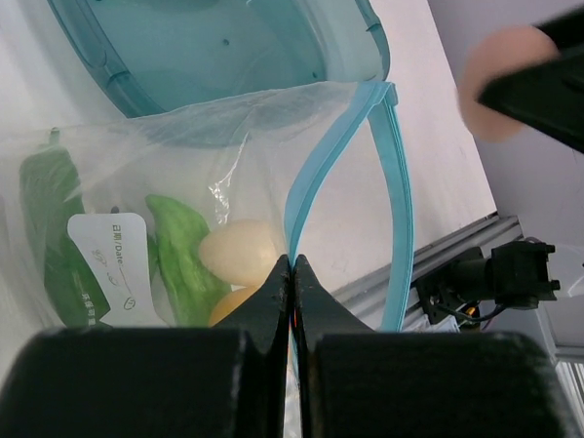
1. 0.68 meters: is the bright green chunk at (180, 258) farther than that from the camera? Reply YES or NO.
NO
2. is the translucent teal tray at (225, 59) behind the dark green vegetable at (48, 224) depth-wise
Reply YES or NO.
YES
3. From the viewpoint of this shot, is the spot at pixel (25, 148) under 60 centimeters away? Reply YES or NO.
YES
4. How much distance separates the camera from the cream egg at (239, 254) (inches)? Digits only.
10.9
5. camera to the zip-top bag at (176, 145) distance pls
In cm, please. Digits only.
34.5
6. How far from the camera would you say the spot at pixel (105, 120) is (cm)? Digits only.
33.6
